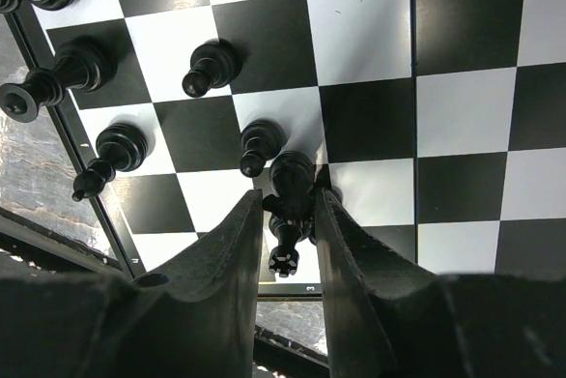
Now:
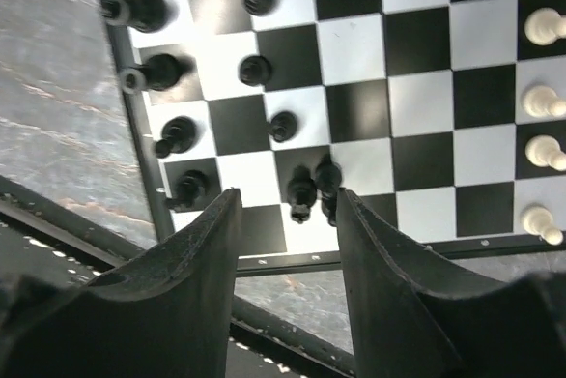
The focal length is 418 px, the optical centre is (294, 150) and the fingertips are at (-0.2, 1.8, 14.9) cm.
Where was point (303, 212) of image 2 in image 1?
[286, 262]
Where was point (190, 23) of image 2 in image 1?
out of view
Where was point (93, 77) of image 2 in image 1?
[7, 60]
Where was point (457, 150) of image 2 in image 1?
[509, 176]
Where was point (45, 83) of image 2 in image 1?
out of view
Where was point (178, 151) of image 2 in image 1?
[125, 167]
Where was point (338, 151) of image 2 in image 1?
[339, 172]
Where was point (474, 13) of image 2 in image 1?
out of view
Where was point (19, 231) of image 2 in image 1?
out of view
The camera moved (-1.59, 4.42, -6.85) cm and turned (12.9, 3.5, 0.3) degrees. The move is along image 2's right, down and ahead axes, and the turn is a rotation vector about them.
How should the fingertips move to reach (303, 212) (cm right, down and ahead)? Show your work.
Match in image 1: (286, 262)
Lens distortion: small
Without the rotation = (286, 262) rotated by (-12.9, -3.5, -0.3) degrees = (259, 372)
Shift in y = 372 - 212 = 160 px
Pixels from centre = 372 - 150 = 222 px
Depth = (focal length * move down - pixels from centre * move ahead) / shift = (418 * 4.42 - 222 * (-6.85)) / 160 = (1847.56 - (-1520.7)) / 160 = 3368.26 / 160 = 21.1 cm
Right of the camera = (x - centre x) * depth / focal length = (303 - 294) * 21.1 / 418 = 0.5 cm
Down from the camera = (y - centre y) * depth / focal length = (212 - 150) * 21.1 / 418 = 3.1 cm
From the fingertips = (right, down, depth) - fingertips = (0.5, 3.1, 21.1) - (-0.2, 1.8, 14.9) = (0.7, 1.3, 6.2) cm
Between the fingers? no
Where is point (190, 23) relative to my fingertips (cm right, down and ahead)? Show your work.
Match in image 1: out of view, so can't triangulate
Estimated depth ≈ 21.1 cm
Right of the camera = (x - centre x) * depth / focal length = (190 - 294) * 21.1 / 418 = -5.2 cm
Down from the camera = (y - centre y) * depth / focal length = (23 - 150) * 21.1 / 418 = -6.4 cm
From the fingertips = (right, down, depth) - fingertips = (-5.2, -6.4, 21.1) - (-0.2, 1.8, 14.9) = (-5.0, -8.2, 6.2) cm
Between the fingers? no
